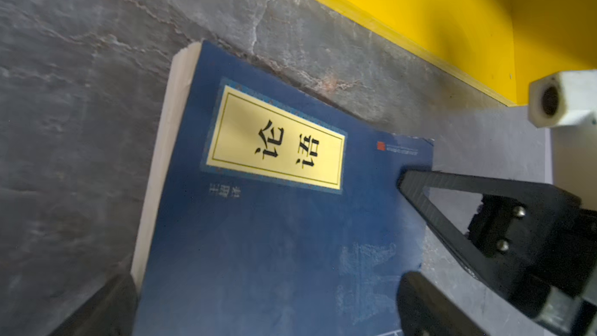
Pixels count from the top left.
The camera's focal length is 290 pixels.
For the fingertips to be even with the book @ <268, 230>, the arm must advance 4 centimeters.
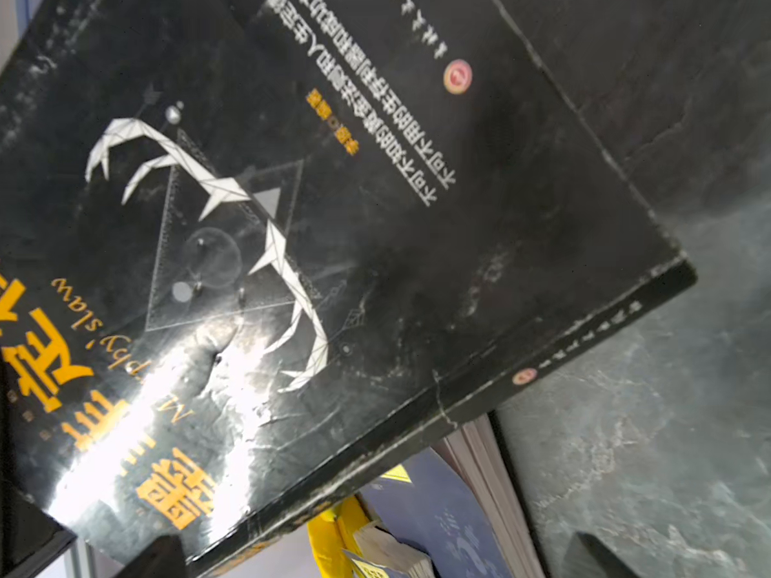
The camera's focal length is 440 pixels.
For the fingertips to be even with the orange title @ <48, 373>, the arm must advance 5 centimeters.
